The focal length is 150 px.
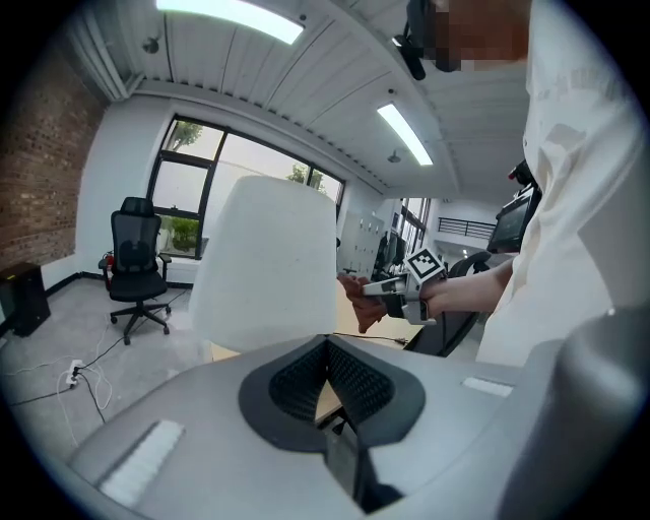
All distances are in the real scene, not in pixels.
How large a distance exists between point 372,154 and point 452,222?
4.41 meters

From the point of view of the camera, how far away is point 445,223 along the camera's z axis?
189.52 inches

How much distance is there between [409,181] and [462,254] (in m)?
3.90

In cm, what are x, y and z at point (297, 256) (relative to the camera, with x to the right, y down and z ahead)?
(-2.7, -0.3, 15.1)

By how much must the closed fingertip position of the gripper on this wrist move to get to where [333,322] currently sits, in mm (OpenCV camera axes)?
(4, 24, 69)

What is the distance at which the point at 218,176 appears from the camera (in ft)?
6.40

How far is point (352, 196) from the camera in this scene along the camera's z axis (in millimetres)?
3267

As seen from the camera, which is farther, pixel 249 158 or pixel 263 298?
pixel 249 158

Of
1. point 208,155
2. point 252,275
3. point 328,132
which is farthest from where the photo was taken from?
point 328,132

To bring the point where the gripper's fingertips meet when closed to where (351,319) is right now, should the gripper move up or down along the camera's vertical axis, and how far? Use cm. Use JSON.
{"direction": "down", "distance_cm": 21.5}

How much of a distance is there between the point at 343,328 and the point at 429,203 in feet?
22.10

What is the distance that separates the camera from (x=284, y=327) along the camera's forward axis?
0.14 metres

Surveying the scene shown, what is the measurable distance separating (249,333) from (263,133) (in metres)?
2.94

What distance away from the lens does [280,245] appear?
14.4cm

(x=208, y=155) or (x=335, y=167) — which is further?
(x=335, y=167)

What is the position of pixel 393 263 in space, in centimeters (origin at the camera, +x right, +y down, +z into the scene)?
(197.6, 11.1, 412.7)

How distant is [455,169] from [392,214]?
2.42 metres

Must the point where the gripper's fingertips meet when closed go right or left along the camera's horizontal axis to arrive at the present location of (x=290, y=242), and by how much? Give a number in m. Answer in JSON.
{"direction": "left", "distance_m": 0.041}

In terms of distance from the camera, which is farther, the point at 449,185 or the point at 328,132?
the point at 449,185

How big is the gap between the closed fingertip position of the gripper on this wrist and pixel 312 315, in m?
0.05

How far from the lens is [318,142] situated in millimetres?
2347

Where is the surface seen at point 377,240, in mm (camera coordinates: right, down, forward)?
(1223, -448, 3389)

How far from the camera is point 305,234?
0.516 feet

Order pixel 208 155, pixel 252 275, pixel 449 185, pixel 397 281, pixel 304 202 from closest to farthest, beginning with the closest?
1. pixel 252 275
2. pixel 304 202
3. pixel 397 281
4. pixel 208 155
5. pixel 449 185

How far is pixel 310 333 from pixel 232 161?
113.85 inches

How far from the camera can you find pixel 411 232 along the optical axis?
5.04 metres

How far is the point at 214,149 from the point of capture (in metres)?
1.78
